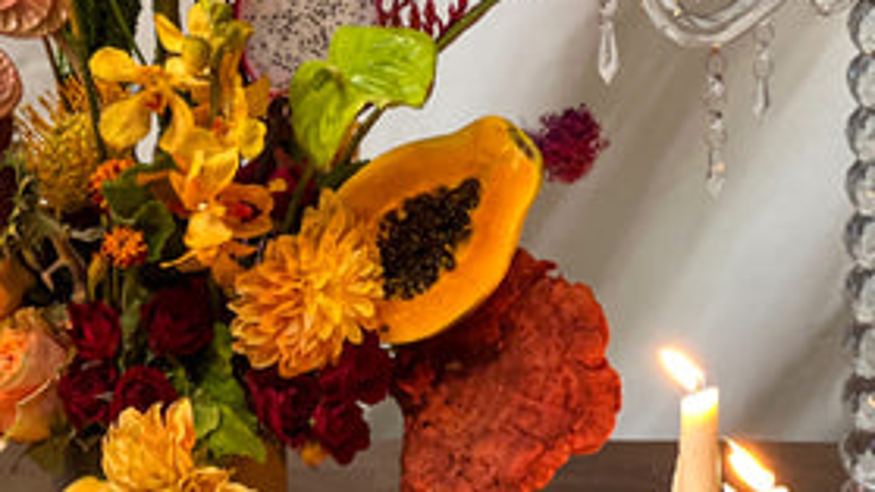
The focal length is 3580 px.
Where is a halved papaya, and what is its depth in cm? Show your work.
Position in the image: (446, 220)
Edge pixels: (387, 340), (497, 117)
Span in pixels = sqrt((497 - 387)^2 + (340 - 117)^2) = 249 px
Actual span: about 12.9 cm
Distance = focal length * actual span / span in pixels = 3580 * 12.9 / 249 = 185.5 cm
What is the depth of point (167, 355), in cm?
184.5
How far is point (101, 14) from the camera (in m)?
1.902
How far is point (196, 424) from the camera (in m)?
1.825
